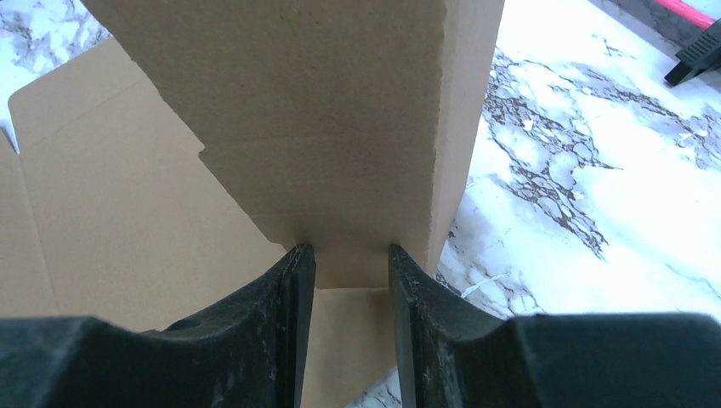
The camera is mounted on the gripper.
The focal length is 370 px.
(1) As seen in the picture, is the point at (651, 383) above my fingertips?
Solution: No.
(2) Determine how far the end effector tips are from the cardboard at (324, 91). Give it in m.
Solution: It measures 0.085 metres.
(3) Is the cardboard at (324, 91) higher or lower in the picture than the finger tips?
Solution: In the picture, the cardboard at (324, 91) appears higher than the finger tips.
